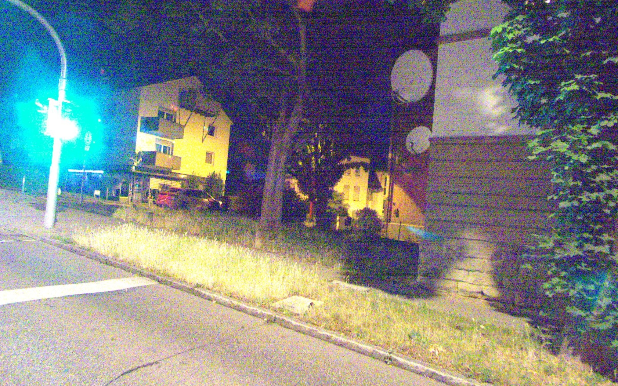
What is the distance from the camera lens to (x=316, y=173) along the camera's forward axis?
2344cm

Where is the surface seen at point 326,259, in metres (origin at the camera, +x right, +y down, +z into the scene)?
(0.44, 1.64, 9.22)

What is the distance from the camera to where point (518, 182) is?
6657mm

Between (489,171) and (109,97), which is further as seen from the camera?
(109,97)

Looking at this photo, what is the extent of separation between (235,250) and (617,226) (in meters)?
6.26

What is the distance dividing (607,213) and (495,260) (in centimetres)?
319

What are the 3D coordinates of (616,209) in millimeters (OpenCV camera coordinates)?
(3027, 160, 3674)

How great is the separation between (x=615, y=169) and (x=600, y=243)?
779 millimetres

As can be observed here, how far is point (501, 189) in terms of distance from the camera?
22.2ft

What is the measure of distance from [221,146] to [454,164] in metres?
32.7

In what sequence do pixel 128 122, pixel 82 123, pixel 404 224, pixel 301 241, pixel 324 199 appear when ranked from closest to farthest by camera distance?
1. pixel 301 241
2. pixel 404 224
3. pixel 324 199
4. pixel 128 122
5. pixel 82 123

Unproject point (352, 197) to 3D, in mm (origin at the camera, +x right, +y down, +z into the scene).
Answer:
(4972, 511, 42049)

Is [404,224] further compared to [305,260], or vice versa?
[404,224]

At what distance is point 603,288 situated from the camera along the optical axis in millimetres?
3750

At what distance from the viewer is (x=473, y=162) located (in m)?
7.04

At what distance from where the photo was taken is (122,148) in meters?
29.7

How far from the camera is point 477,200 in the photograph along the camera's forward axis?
6.95 meters

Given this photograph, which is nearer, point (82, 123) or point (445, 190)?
point (445, 190)

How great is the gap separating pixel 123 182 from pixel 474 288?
30259mm

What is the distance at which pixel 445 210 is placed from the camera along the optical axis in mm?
7224

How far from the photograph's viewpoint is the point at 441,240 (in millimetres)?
7199

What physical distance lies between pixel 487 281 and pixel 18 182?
28.3 metres

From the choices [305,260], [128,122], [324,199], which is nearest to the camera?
[305,260]
